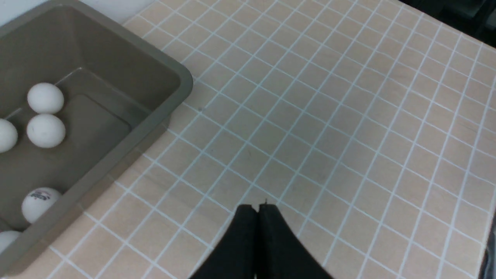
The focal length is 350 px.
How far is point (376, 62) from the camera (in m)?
0.582
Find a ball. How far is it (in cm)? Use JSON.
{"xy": [45, 125], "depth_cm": 39.7}
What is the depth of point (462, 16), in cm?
152.4
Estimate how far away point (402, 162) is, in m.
0.483
